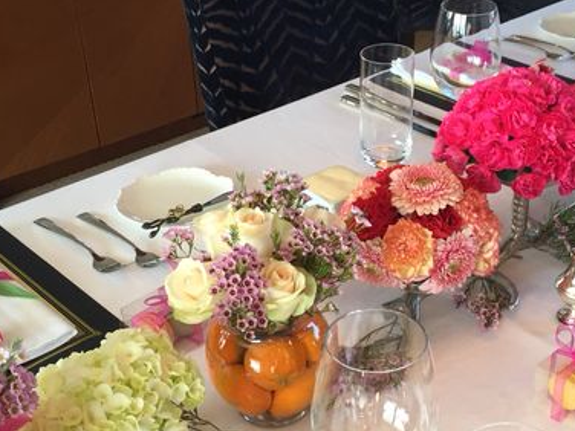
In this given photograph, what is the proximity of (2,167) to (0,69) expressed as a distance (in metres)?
0.31

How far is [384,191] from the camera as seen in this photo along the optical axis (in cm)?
101

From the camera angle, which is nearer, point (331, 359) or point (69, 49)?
point (331, 359)

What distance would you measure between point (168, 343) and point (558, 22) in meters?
1.31

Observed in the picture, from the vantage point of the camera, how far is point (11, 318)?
3.61ft

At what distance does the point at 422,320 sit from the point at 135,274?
372 mm

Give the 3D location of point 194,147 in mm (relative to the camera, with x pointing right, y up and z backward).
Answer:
(-145, 107, -1486)

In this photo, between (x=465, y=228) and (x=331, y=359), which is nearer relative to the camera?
(x=331, y=359)

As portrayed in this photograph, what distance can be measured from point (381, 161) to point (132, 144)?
1991mm

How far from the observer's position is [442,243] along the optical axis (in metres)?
0.98

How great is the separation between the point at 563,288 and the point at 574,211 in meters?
0.17

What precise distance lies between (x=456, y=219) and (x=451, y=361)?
0.53 ft

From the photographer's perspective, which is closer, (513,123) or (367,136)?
(513,123)

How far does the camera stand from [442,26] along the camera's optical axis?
4.64ft

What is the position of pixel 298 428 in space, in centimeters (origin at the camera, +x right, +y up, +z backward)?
(1, -22, -93)

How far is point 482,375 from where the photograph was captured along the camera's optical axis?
3.24 ft

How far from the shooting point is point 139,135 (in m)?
3.25

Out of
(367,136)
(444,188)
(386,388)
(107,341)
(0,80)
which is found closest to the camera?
(386,388)

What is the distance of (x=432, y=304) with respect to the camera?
1.11m

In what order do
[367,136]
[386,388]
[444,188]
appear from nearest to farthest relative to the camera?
1. [386,388]
2. [444,188]
3. [367,136]

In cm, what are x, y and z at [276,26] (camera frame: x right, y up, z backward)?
(-2, 39, -193)

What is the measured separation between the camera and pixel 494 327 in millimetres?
1051

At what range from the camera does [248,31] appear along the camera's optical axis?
1882mm
